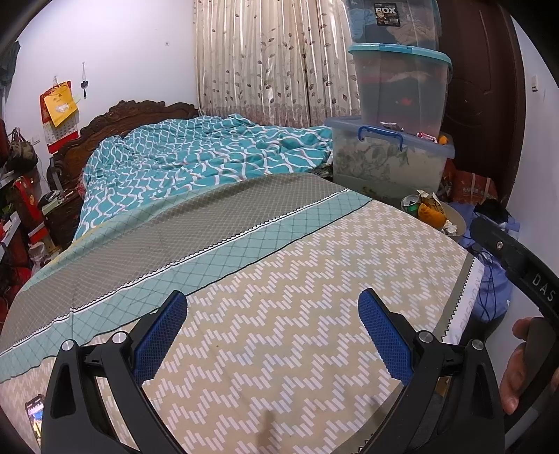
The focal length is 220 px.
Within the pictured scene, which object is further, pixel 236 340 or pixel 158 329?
pixel 236 340

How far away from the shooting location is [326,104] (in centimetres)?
123.1

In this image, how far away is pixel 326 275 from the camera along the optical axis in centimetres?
31.1

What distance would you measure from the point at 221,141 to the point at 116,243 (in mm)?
1102

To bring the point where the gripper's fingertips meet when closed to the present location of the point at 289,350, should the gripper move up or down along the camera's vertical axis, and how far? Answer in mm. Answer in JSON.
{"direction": "down", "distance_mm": 96}

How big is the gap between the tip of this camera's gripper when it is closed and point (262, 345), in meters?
0.132

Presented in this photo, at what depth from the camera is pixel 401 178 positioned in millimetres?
582

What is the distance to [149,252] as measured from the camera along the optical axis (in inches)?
15.09

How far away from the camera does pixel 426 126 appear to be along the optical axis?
489 millimetres

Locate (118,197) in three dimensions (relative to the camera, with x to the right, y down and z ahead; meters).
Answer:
(-0.667, -0.160, 0.737)

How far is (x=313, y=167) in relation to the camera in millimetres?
738

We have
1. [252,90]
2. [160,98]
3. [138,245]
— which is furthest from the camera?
[160,98]

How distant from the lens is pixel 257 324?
0.249 m

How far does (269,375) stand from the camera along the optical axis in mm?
193

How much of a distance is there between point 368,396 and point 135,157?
72.51 inches

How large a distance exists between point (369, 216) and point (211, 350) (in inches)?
16.03

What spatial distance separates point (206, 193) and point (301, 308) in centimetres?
43.2

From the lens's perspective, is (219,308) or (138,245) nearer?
(219,308)

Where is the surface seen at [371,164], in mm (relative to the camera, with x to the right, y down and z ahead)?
(326, -235, 636)

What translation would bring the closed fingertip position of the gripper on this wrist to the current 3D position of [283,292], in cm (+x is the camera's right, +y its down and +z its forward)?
(1.4, 4.6, 16.0)

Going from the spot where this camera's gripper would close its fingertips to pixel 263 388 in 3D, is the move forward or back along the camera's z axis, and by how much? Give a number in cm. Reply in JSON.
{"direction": "forward", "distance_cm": 5.0}

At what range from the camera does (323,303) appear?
269mm

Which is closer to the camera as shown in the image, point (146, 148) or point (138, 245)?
point (138, 245)

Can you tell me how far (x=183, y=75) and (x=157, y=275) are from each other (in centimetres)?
253.6

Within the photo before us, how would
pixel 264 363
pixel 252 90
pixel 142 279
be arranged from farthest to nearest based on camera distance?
pixel 252 90 > pixel 142 279 > pixel 264 363

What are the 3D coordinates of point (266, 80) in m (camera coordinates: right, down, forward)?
(-0.064, -1.253, 1.406)

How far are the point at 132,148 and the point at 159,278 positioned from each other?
1730 millimetres
